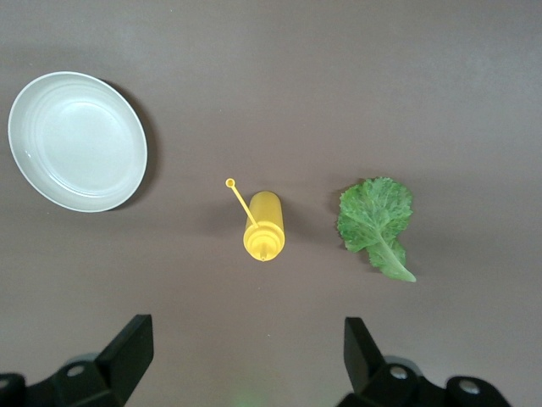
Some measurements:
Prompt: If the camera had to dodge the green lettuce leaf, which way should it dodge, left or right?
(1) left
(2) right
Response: 1

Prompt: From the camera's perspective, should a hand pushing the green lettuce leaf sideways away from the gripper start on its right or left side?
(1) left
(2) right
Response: 1

